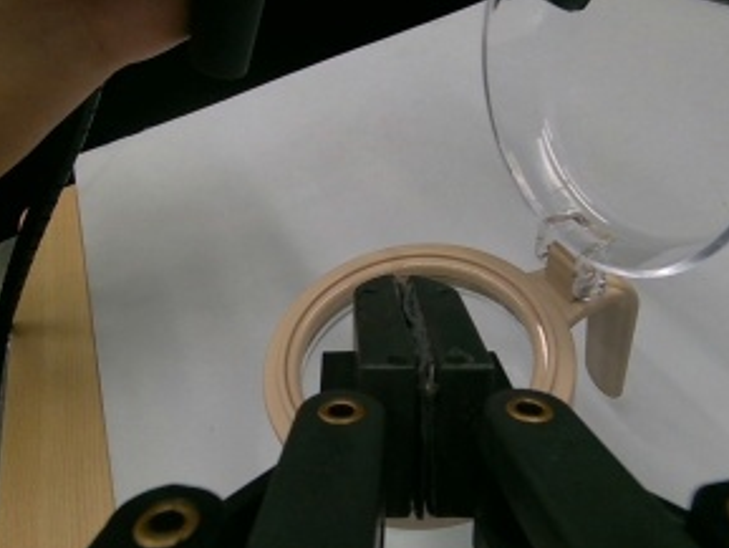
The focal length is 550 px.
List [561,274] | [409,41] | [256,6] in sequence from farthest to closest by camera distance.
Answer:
[409,41] > [256,6] > [561,274]

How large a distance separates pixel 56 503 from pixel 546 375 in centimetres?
23.0

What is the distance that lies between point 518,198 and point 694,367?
12.9 cm

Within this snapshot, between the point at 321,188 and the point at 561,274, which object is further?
the point at 321,188

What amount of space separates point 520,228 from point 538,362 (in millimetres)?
174

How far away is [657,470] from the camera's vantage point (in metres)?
0.20

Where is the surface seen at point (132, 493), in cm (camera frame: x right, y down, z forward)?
(-9.7, 9.2, 22.5)

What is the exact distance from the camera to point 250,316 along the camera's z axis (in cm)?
28.3

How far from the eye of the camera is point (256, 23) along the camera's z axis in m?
0.19

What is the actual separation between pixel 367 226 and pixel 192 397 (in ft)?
0.44

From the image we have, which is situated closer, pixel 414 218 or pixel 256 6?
pixel 256 6

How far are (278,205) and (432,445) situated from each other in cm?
28.3

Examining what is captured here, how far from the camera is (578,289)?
144 mm

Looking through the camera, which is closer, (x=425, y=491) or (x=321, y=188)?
(x=425, y=491)

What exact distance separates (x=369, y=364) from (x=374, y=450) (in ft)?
0.06

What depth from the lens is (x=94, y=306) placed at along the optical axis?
309mm

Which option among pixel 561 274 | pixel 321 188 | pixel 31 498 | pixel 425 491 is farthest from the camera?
pixel 321 188

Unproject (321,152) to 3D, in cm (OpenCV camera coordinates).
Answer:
(-2.9, -8.3, 37.7)

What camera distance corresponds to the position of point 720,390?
0.706ft

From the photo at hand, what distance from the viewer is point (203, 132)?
1.384 ft

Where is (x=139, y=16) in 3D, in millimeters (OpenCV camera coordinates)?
(-78, -89, 189)

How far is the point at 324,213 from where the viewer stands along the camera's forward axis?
33.1cm

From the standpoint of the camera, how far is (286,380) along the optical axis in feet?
0.46
